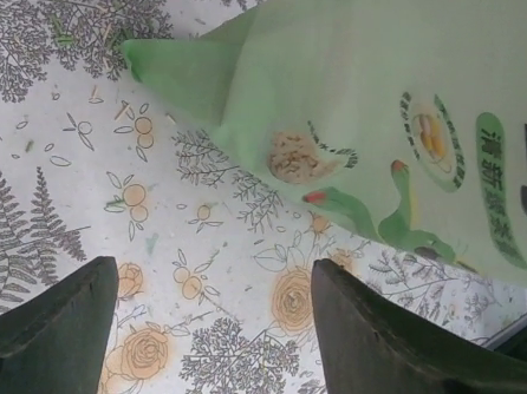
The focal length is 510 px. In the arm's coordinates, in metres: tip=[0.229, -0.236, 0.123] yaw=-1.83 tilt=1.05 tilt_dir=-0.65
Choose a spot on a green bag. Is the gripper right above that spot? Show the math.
Green bag: pixel (461, 94)
Where the gripper would land: (83, 253)
Gap right in the image ≈ 0.036 m
Gap up in the image ≈ 0.045 m
Image right, in the arm's axes = (cos(yaw), sin(yaw)) = (cos(-1.83), sin(-1.83)) = (-0.256, -0.967)
Image up, in the arm's axes = (-sin(yaw), cos(yaw)) = (0.967, -0.256)
Move = gap right × image right + gap up × image up = 0.036 × (-0.256, -0.967) + 0.045 × (0.967, -0.256) = (0.034, -0.046) m
Goal = tip + move = (0.229, -0.236) + (0.034, -0.046) = (0.263, -0.282) m
Length of the move = √(0.034² + (-0.046)²) = 0.057 m
Lined up (within 0.02 m)? 0.057 ≥ 0.02, so no
